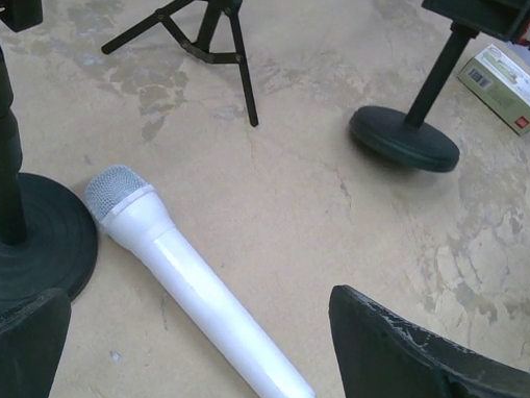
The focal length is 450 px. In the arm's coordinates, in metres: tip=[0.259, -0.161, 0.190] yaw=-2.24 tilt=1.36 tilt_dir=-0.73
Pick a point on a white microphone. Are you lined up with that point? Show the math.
White microphone: at (129, 210)
Spot straight below the gripper: (134, 384)
Gap right in the image: about -0.019 m
Gap up in the image: about 0.103 m
Image right, in the arm's axes = (cos(yaw), sin(yaw)) = (cos(-2.24), sin(-2.24)) = (-0.620, -0.784)
Image up, in the arm's axes = (-sin(yaw), cos(yaw)) = (0.784, -0.620)
Move = gap right * image right + gap up * image up = -0.019 * (-0.620, -0.784) + 0.103 * (0.784, -0.620) = (0.093, -0.049) m
New position = tip + move = (0.259, -0.161) + (0.093, -0.049) = (0.352, -0.210) m
Distance to move = sqrt(0.093^2 + (-0.049)^2) = 0.105 m
Lined up (within 0.02 m)? 0.105 >= 0.02, so no
